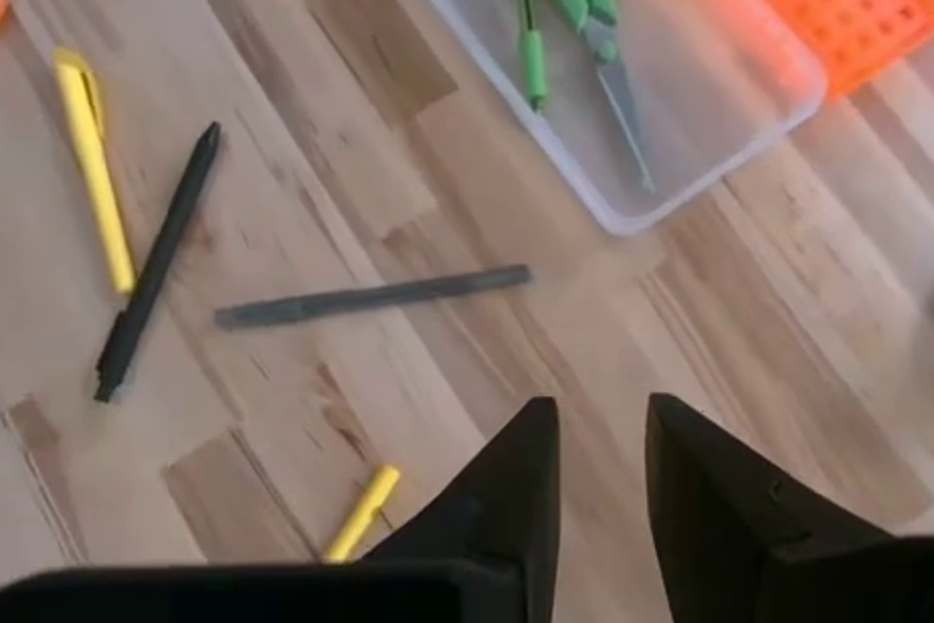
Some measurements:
Sideways direction for the black pen near x=130, y=320 to reach alignment with the gripper, in image terms: right.
To line the yellow pen near x=75, y=77 up with the gripper, the robot's other arm would have to move it in this image to the right.
The vertical direction in the picture that takes the black pen near x=130, y=320 to the yellow pen near x=75, y=77 is up.
